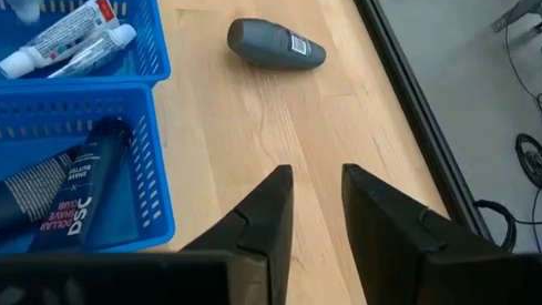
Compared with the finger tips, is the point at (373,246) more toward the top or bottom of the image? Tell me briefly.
The point at (373,246) is nearer the bottom of the image than the finger tips.
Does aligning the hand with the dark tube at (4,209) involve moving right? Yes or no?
No.
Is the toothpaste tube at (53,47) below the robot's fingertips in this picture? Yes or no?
No.
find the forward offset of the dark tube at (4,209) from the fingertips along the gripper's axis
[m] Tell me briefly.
About 0.089 m along the axis.
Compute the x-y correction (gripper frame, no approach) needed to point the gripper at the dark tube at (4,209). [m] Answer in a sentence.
The gripper should go 0.181 m left and 0.074 m down.
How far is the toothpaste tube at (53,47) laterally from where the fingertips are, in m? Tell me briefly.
Something like 0.188 m left.
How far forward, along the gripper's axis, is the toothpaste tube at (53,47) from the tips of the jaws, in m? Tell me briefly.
About 0.182 m.
